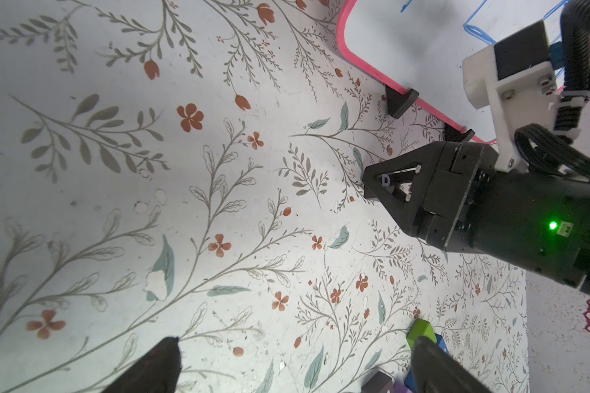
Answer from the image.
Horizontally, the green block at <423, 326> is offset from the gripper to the right.
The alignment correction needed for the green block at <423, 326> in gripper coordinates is 13 centimeters right and 15 centimeters down.
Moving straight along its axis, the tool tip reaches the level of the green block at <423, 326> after 13 centimeters.
